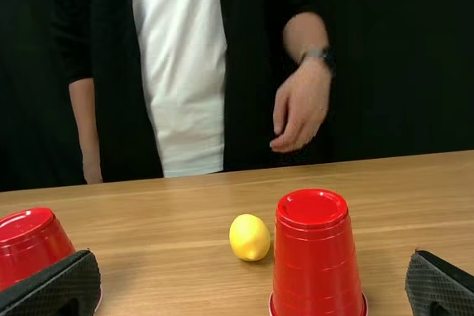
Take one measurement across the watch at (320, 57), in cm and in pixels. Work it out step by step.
True span ≈ 5.2 cm
Edge pixels: (308, 51), (335, 64)
Span in pixels = √((335 - 308)² + (64 - 51)²) = 30 px
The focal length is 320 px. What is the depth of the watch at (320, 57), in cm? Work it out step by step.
Distance from the camera = focal length · true span / span in pixels = 320 · 5.2 / 30 = 55.5 cm
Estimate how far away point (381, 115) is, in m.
0.82
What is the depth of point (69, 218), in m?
0.55
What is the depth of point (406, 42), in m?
0.77
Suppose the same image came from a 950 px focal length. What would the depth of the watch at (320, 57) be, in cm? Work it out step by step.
Distance from the camera = focal length · true span / span in pixels = 950 · 5.2 / 30 = 164.7 cm
